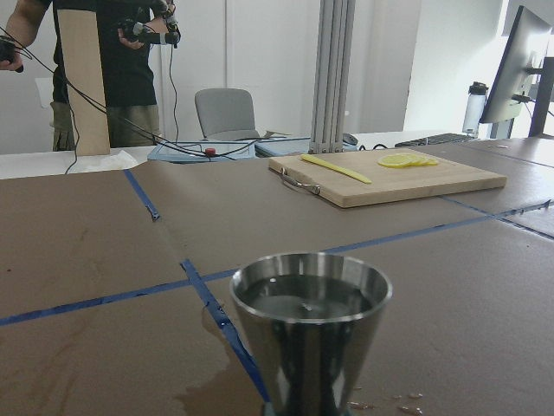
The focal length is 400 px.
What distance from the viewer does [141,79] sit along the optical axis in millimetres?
1555

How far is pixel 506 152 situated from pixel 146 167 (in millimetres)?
822

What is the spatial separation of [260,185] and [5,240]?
1.107ft

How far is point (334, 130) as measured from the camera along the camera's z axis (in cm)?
81.4

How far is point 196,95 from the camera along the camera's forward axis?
217.2cm

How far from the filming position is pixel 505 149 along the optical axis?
99.6cm

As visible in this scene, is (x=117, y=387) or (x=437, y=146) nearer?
(x=117, y=387)

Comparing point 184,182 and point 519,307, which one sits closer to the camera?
point 519,307

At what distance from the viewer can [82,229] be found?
444mm

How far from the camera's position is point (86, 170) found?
3.275ft

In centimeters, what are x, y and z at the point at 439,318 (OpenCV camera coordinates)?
(12.6, 8.4, 31.2)

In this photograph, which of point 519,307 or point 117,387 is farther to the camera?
point 519,307

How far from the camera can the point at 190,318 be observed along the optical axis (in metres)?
0.301

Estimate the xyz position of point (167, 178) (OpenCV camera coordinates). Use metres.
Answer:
(-0.175, -0.050, 0.641)

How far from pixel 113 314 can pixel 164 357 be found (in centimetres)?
6.7

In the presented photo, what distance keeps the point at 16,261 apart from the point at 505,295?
1.446ft

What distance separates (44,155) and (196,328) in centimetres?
111.8

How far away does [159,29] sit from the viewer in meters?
1.306

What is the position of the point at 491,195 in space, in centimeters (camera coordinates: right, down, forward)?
(33.0, -2.3, 62.2)

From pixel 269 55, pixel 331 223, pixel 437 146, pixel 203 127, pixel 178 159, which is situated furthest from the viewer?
pixel 269 55

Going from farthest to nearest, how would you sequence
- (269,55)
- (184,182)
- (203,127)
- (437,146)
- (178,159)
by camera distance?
(269,55) > (203,127) > (178,159) > (437,146) > (184,182)

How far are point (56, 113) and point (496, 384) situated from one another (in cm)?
163.4

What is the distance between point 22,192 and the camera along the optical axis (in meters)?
0.552
